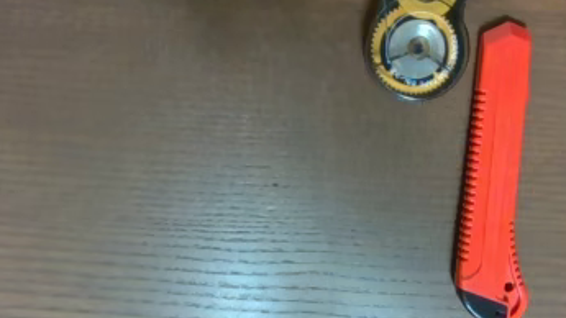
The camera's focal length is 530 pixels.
The distance between the camera and point column 84, row 28 comes out to 25.5 cm.
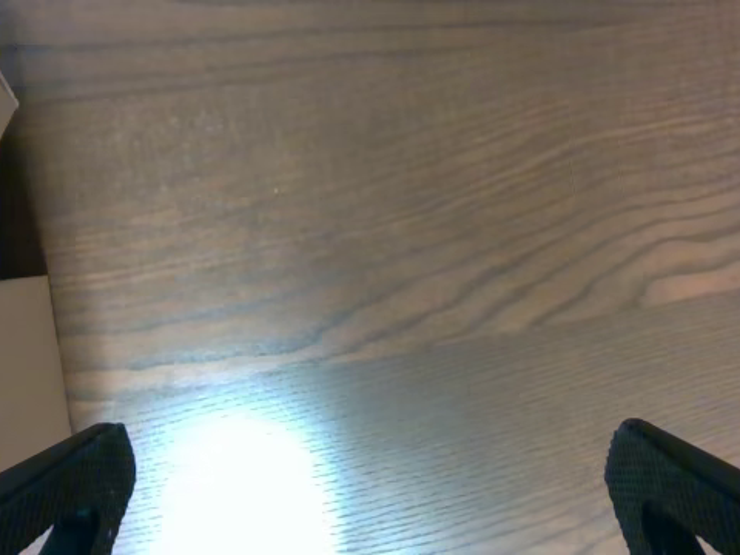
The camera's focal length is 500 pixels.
The distance between the camera and point column 225, row 211 comes out to 32.5 cm.
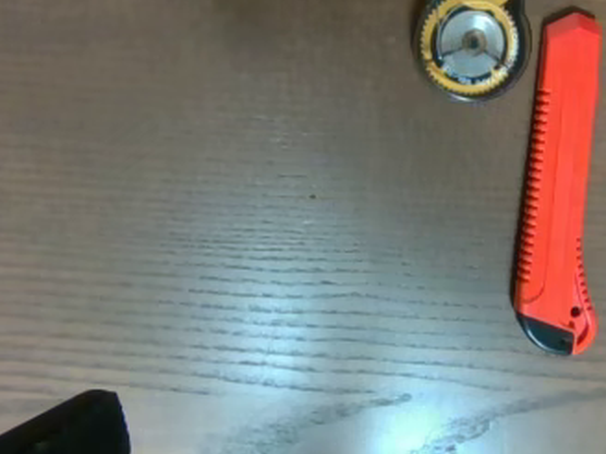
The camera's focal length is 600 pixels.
The distance between the camera and point column 74, row 113 comes out to 25.9 cm.
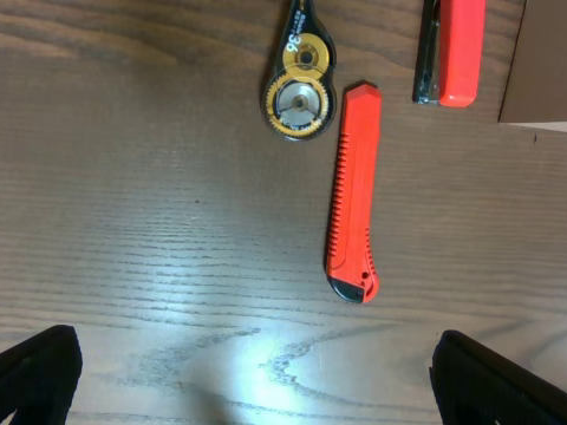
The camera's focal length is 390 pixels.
The distance between the camera and point column 448, row 228 comes out to 29.5 cm.
